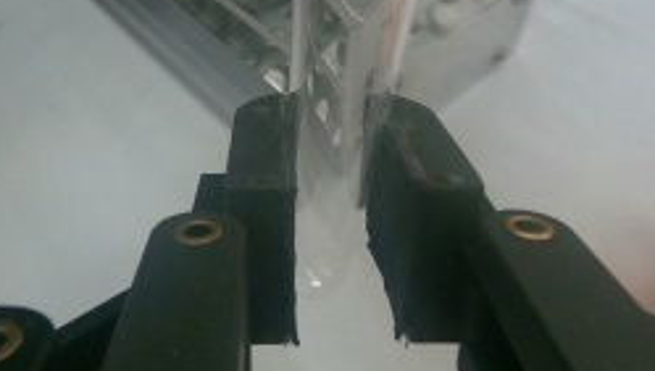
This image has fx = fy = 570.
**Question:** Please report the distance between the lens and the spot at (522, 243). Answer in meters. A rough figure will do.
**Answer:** ~0.07 m

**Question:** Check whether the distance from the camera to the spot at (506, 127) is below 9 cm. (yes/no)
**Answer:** no

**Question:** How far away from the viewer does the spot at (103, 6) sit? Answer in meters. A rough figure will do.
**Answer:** ~0.27 m

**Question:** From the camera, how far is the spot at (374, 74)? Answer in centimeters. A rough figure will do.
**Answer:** ~8 cm

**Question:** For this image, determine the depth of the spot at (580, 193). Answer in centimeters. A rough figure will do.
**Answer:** ~21 cm

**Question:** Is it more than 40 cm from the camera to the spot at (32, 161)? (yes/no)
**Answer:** no

